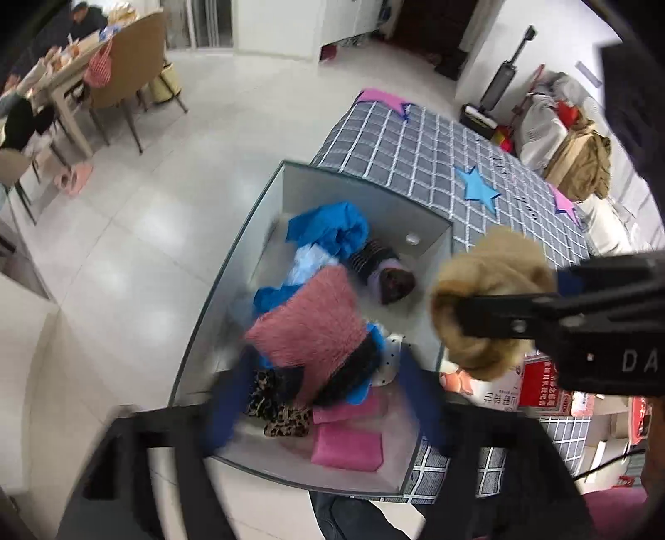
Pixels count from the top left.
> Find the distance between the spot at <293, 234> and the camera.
284 mm
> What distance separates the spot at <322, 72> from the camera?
1551 mm
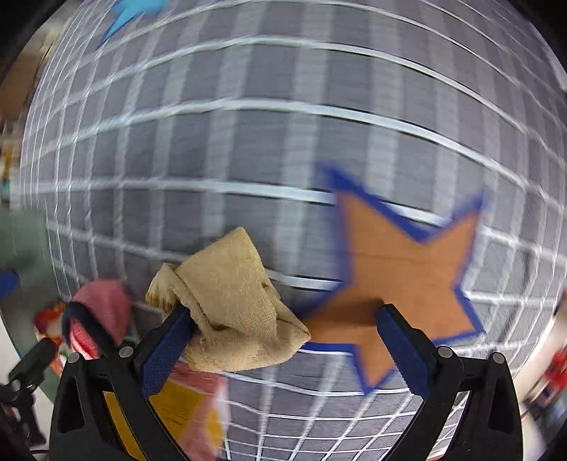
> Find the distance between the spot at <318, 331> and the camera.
114 mm
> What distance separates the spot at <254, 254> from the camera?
100 mm
